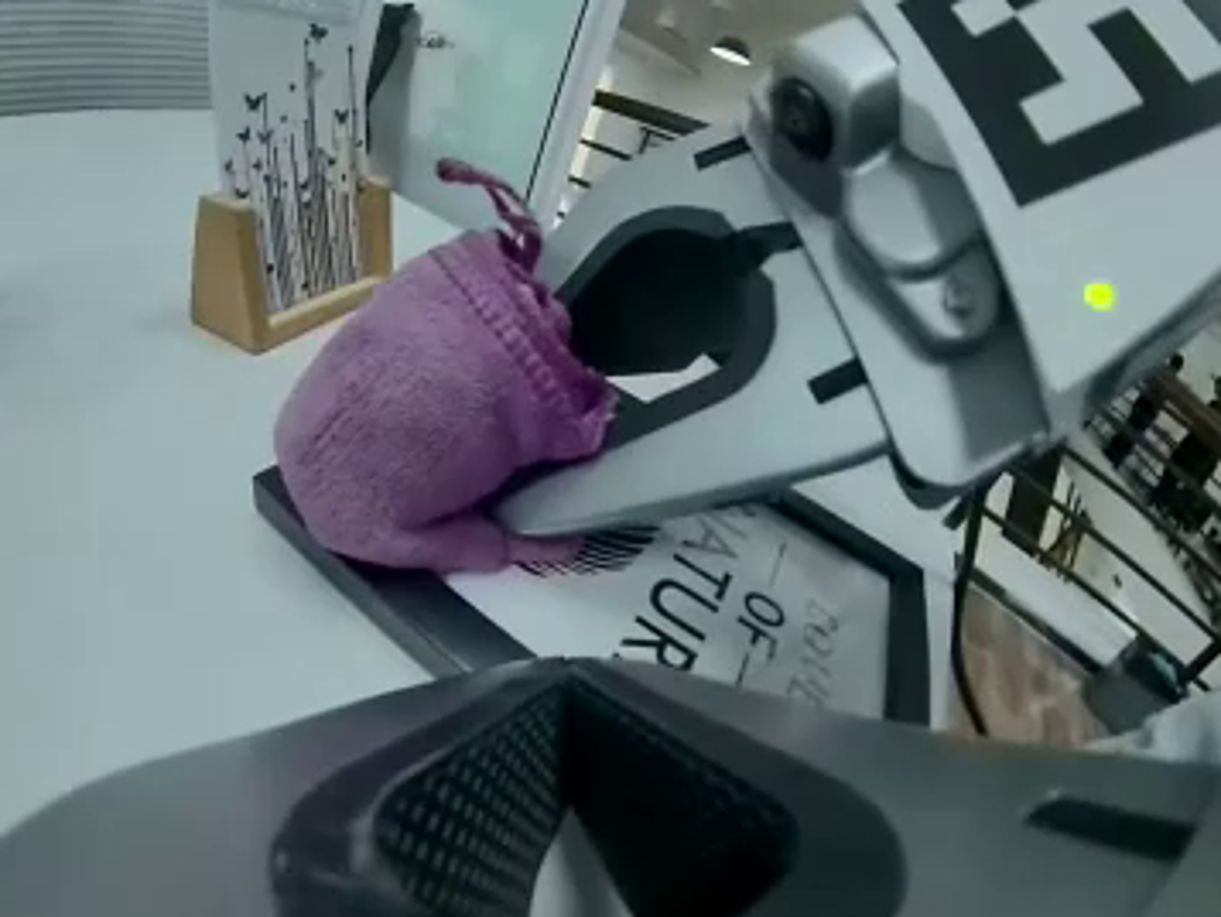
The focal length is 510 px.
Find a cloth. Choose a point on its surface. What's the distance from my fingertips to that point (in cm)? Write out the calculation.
Where the fingertips would meet: at (598, 631), depth ≈ 11.0 cm
Cloth: at (446, 415), depth ≈ 11.6 cm
Ahead = object depth - fingertip depth = 11.6 - 11.0 = 0.6 cm
Right of the fingertips ≈ -3.5 cm
Down from the fingertips ≈ -4.9 cm
Distance = √(ahead² + right² + down²) = √(0.6² + (-3.5)² + (-4.9)²) = 6.1 cm
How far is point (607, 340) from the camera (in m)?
0.16
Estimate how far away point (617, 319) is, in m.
0.16
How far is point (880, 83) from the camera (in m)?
0.10
